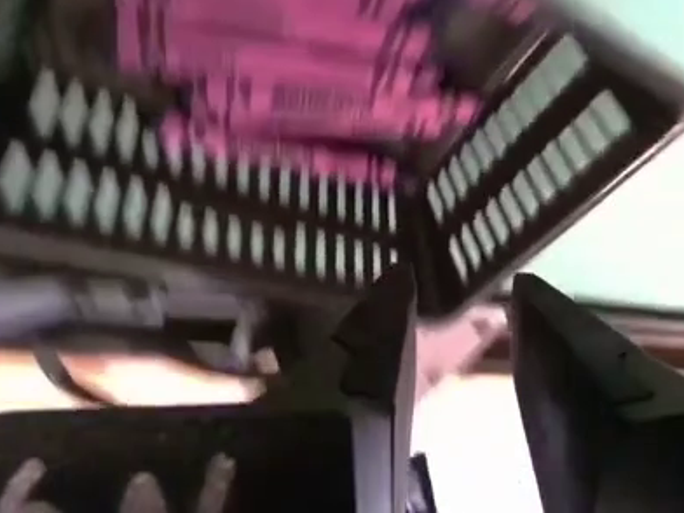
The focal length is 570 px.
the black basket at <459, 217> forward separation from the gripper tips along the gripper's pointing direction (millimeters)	71
